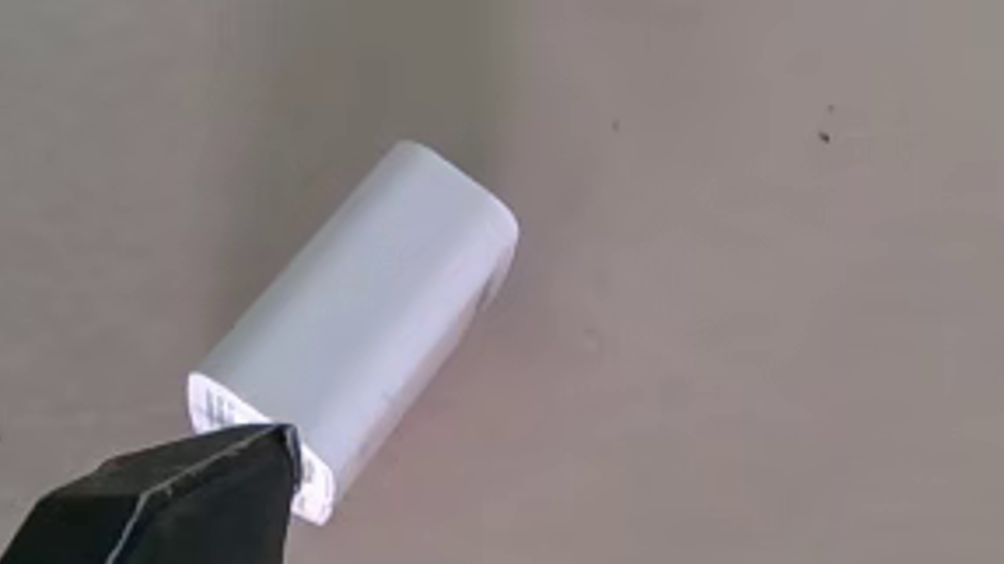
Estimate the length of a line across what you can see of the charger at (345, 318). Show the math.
Actual span ~ 2.6 cm
Endpoints: (284, 271), (428, 382)
Apparent span = sqrt((428 - 284)**2 + (382 - 271)**2) = 182 px
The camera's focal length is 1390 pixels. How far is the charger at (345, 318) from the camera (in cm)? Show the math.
Distance = focal length * actual span / apparent span = 1390 * 2.6 / 182 = 19.9 cm
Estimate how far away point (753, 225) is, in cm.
24.0
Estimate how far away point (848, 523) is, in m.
0.223
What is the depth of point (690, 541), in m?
0.215
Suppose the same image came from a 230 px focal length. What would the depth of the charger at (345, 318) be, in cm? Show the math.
Distance = focal length * actual span / apparent span = 230 * 2.6 / 182 = 3.3 cm
